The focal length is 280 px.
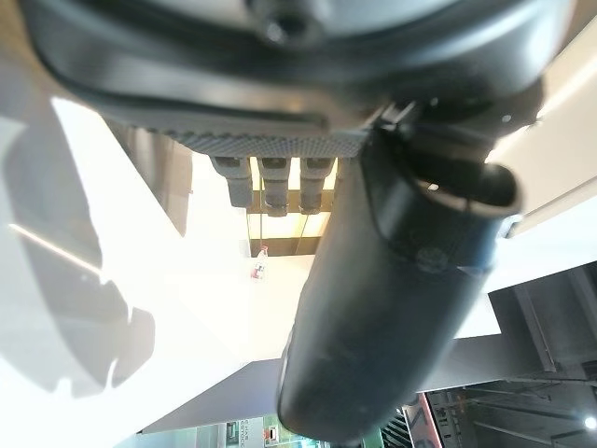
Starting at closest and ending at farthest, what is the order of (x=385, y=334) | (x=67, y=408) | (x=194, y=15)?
1. (x=194, y=15)
2. (x=385, y=334)
3. (x=67, y=408)

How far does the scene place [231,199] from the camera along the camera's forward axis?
12.8cm

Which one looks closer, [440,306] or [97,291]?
[440,306]

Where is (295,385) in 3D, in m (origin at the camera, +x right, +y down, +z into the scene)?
(-0.004, 0.042, 0.081)

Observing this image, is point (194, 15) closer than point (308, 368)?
Yes

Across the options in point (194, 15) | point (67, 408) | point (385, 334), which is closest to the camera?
point (194, 15)

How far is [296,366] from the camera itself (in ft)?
0.259

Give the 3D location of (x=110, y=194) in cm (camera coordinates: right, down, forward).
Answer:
(-6.7, -1.4, 9.6)

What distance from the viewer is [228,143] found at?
7.4 centimetres

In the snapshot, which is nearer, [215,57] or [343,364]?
[215,57]

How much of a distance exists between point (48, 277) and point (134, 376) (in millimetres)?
79

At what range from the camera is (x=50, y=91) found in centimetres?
6.5

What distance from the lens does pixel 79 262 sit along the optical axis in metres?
0.084

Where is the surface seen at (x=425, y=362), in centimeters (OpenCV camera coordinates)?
(2.7, 2.9, 6.7)

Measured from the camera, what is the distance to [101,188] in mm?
91

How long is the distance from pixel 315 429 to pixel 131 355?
85mm

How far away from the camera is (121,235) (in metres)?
0.104

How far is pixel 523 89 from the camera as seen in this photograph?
5.2cm

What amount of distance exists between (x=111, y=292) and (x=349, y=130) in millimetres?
98

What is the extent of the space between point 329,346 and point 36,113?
0.087m

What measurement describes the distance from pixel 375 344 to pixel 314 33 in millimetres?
62

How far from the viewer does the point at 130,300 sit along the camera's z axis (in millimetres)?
117

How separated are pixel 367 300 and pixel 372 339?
0.42 inches
